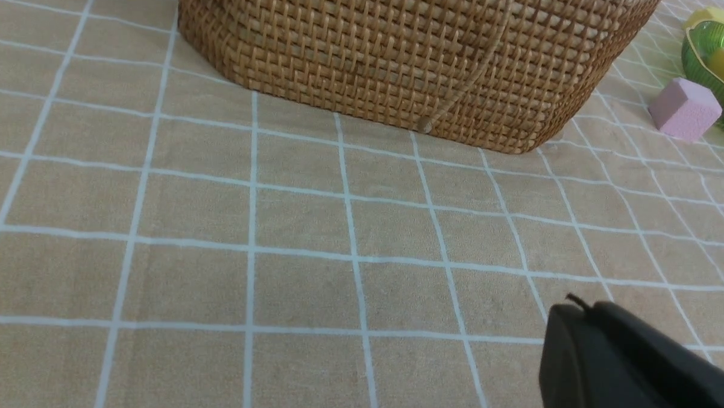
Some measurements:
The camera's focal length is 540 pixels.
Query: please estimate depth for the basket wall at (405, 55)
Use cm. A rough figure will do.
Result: 29
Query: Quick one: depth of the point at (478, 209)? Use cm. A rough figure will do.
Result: 31
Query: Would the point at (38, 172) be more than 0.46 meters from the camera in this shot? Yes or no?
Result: no
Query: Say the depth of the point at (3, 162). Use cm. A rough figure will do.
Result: 23
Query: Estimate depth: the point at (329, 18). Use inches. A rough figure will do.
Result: 11
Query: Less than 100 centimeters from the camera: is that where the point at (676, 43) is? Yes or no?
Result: yes
